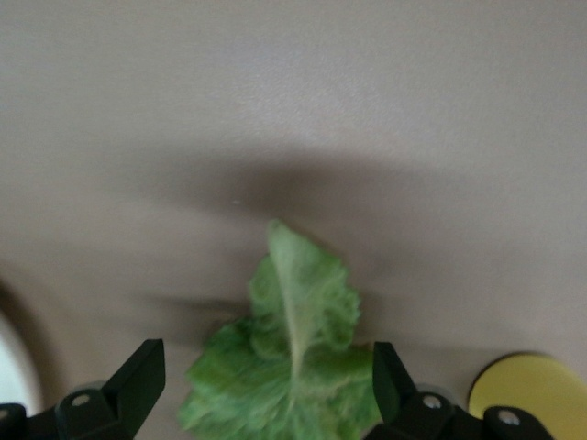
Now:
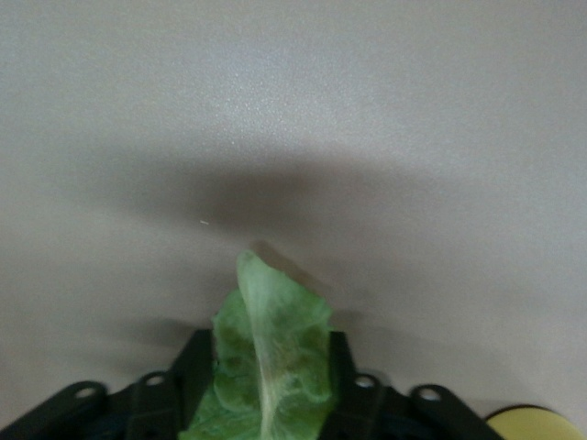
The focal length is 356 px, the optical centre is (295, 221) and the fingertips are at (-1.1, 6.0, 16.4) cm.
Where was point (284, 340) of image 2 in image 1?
[308, 296]
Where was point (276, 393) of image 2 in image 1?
[303, 342]
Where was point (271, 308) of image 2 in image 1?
[296, 268]
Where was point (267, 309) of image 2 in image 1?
[293, 269]
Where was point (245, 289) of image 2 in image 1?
[274, 252]
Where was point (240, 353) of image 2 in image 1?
[272, 310]
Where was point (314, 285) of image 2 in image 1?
[332, 253]
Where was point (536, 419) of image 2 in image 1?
[532, 365]
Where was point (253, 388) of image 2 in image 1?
[284, 338]
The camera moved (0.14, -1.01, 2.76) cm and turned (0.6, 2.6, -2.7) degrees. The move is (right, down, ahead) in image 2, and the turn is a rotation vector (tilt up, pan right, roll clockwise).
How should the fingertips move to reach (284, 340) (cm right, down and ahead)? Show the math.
Same point in image 1: (308, 296)
Lens distortion: small
Without the rotation = (308, 296) rotated by (-0.6, -2.6, 2.7) degrees = (288, 300)
Shift in y = 300 - 340 = -40 px
Pixels from centre = 300 - 221 = 79 px
Depth = (focal length × move down - pixels from centre × move ahead) / shift = (356 × (-1.01) - 79 × 2.76) / (-40) = (-359.56 - 218.04) / (-40) = -577.6 / (-40) = 14.4 cm
Right of the camera = (x - centre x) × depth / focal length = (284 - 295) × 14.4 / 356 = -0.4 cm
Down from the camera = (y - centre y) × depth / focal length = (340 - 221) × 14.4 / 356 = 4.8 cm
Offset = (right, down, depth) - fingertips = (-0.4, 4.8, 14.4) - (-1.1, 6.0, 16.4) = (0.7, -1.2, -2.0) cm
Would the fingertips close on that exact spot? maybe
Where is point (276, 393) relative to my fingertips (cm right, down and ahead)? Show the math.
Same point in image 1: (303, 342)
Lens distortion: small
Without the rotation = (303, 342) rotated by (-0.6, -2.6, 2.7) degrees = (281, 346)
Shift in y = 346 - 393 = -47 px
Pixels from centre = 346 - 221 = 125 px
Depth = (focal length × move down - pixels from centre × move ahead) / shift = (356 × (-1.01) - 125 × 2.76) / (-47) = (-359.56 - 345) / (-47) = -704.56 / (-47) = 15.0 cm
Right of the camera = (x - centre x) × depth / focal length = (276 - 295) × 15.0 / 356 = -0.8 cm
Down from the camera = (y - centre y) × depth / focal length = (393 - 221) × 15.0 / 356 = 7.2 cm
Offset = (right, down, depth) - fingertips = (-0.8, 7.2, 15.0) - (-1.1, 6.0, 16.4) = (0.3, 1.2, -1.4) cm
Would the fingertips close on that exact spot? maybe
